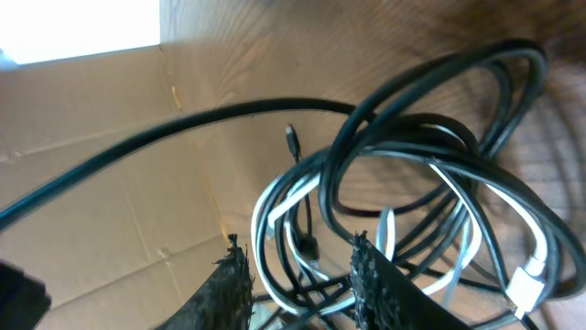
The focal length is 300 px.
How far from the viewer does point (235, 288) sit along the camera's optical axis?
0.272 feet

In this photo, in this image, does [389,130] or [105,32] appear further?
[105,32]

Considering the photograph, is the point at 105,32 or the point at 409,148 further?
the point at 105,32

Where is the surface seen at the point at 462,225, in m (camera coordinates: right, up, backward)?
(0.092, -0.033, -0.158)

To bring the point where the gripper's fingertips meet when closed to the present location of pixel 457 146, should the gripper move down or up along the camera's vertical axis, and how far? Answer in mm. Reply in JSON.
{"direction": "up", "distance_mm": 42}

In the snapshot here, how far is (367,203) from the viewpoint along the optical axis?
0.769ft

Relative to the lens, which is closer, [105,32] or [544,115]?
[544,115]

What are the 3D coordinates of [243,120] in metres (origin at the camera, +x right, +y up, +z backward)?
(-0.068, 0.062, -0.432)

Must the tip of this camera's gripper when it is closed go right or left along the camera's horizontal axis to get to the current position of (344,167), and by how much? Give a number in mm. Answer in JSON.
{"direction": "right", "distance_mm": 19}

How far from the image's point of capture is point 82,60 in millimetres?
781

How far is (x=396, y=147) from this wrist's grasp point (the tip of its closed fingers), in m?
0.059

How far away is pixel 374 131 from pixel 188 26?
0.532 meters

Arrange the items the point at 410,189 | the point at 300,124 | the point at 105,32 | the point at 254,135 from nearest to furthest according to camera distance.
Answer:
the point at 410,189
the point at 300,124
the point at 254,135
the point at 105,32

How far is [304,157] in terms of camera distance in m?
0.301

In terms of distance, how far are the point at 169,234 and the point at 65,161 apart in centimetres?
31.7

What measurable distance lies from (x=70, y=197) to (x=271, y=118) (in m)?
0.671

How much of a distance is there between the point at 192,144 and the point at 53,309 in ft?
1.701

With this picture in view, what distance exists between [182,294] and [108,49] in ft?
2.302

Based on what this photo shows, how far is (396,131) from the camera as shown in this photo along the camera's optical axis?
11.0 centimetres

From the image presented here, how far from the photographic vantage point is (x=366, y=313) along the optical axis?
0.061 meters

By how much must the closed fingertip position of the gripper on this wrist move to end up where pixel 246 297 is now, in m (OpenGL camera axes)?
(-0.013, -0.006, 0.004)

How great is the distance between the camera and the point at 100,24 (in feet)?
2.307

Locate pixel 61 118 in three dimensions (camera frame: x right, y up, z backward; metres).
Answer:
(-0.581, 0.114, -0.748)

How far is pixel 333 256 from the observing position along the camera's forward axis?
0.317 metres

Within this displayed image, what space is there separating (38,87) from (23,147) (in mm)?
153

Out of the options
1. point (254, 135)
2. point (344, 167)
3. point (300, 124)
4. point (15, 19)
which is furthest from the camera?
point (15, 19)

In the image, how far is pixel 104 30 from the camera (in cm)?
72.8
